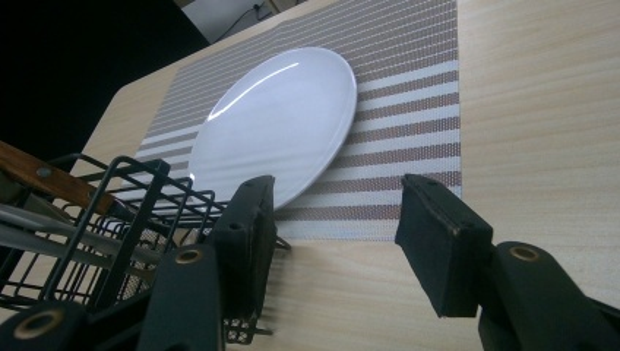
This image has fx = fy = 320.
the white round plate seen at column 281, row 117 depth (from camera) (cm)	32.7
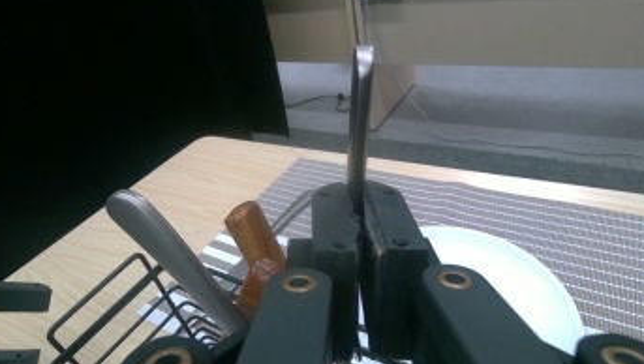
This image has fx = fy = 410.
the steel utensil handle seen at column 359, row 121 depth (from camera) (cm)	9.2
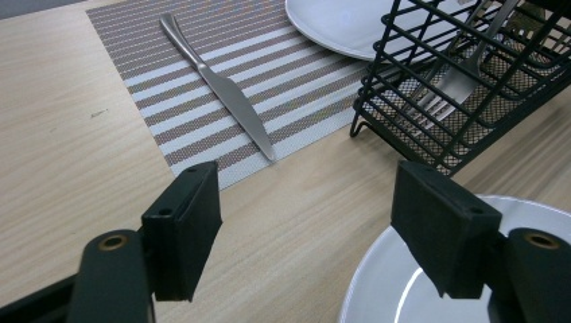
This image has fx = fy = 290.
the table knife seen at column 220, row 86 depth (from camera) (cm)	25.6
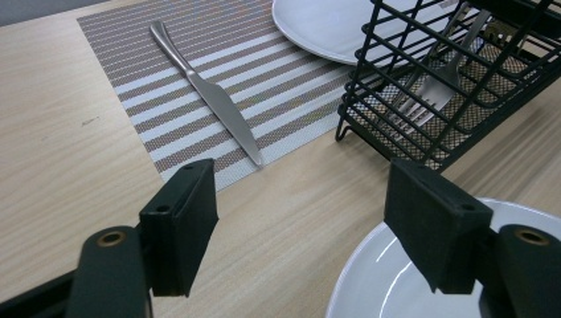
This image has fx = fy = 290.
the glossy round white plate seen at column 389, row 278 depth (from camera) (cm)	15.8
